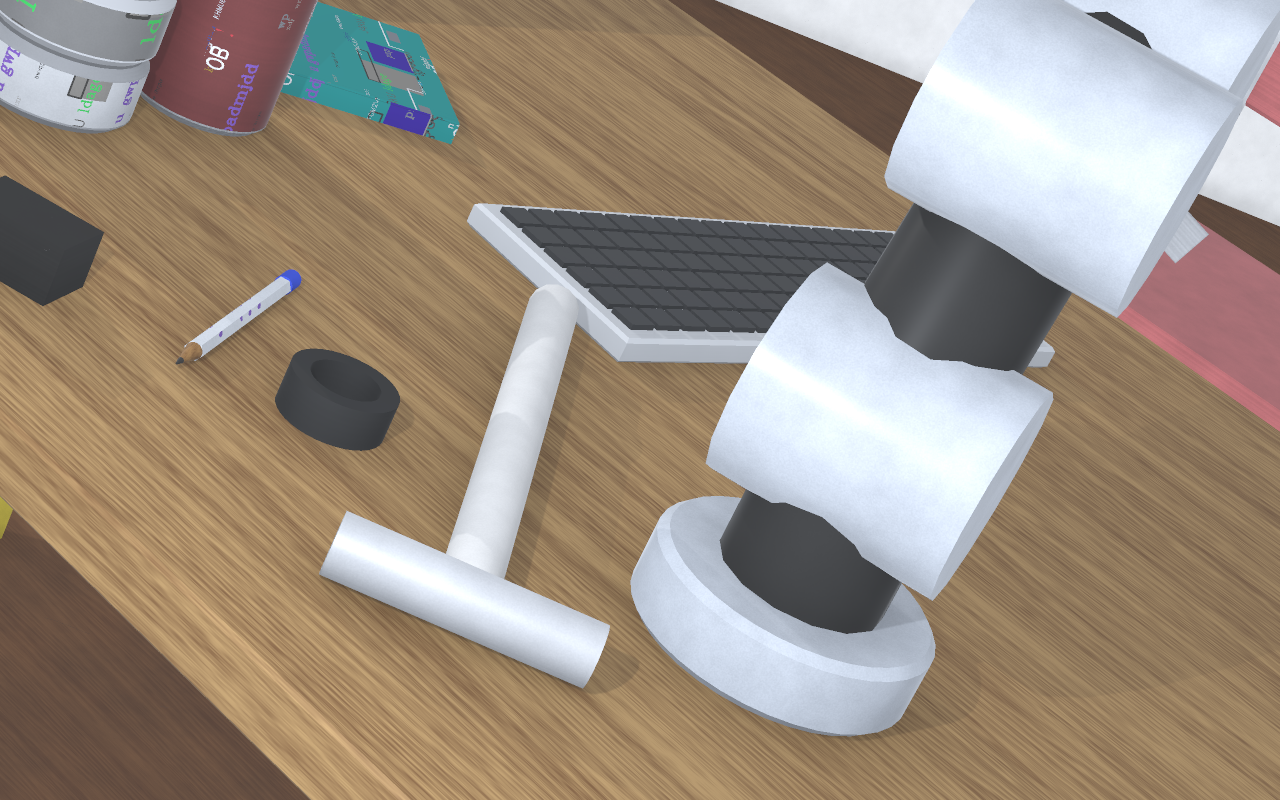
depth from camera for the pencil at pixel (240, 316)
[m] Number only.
1.238
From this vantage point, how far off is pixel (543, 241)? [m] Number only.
1.442
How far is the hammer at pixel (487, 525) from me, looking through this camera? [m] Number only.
1.128
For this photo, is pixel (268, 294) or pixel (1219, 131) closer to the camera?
pixel (1219, 131)
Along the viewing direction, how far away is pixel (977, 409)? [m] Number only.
1.109
